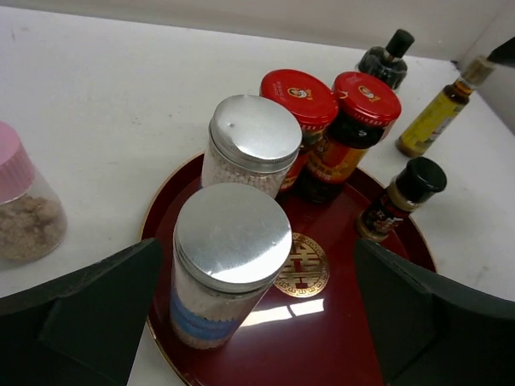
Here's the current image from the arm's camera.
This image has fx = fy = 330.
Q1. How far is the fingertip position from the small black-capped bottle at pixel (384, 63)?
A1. Approx. 0.345 m

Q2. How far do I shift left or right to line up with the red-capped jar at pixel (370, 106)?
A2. Right: 0.093 m

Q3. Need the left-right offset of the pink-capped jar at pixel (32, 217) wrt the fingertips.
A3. Left: 0.168 m

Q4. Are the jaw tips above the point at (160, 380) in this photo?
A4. Yes

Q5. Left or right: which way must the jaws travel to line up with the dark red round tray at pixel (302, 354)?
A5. Right

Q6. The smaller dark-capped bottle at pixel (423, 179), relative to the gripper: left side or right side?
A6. Right

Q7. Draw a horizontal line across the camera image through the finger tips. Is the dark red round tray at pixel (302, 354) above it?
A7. No

